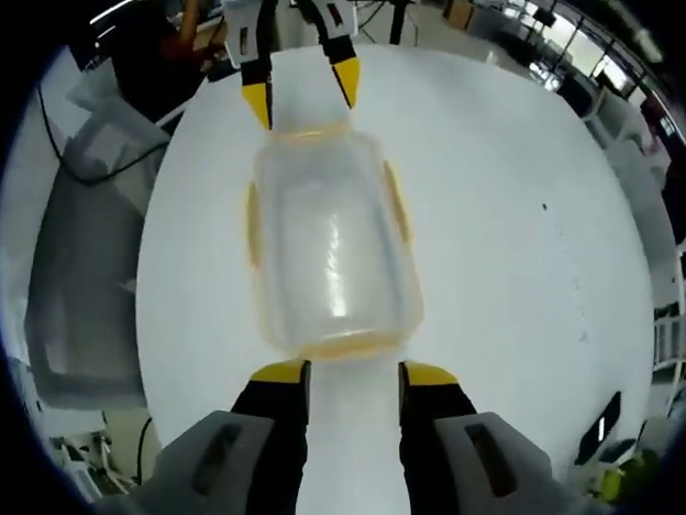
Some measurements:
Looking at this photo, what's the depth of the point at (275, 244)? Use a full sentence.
From the look of it, the point at (275, 244) is 0.227 meters from the camera.
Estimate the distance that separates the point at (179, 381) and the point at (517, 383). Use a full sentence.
From the point at (179, 381) to the point at (517, 383) it is 0.372 meters.
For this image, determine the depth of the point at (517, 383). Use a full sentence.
The camera sees the point at (517, 383) at a depth of 0.176 meters.
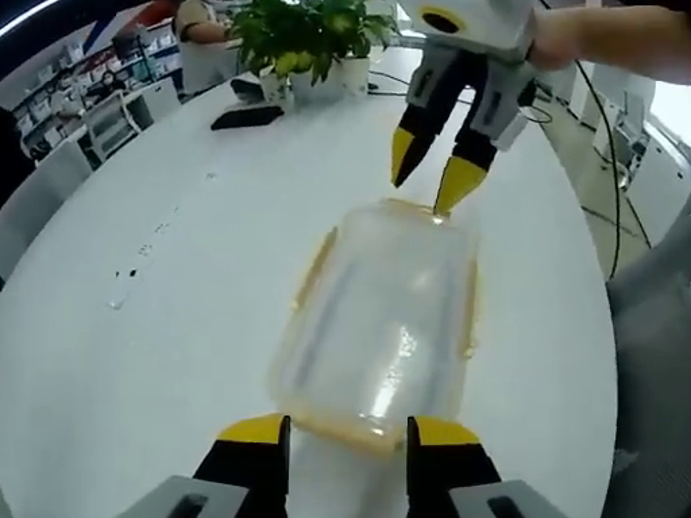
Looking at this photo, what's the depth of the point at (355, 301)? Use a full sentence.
From the look of it, the point at (355, 301) is 0.255 meters from the camera.
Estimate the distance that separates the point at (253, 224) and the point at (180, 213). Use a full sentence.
From the point at (253, 224) to the point at (180, 213) it is 0.136 meters.
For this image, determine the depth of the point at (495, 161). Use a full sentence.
The camera sees the point at (495, 161) at a depth of 0.417 meters.
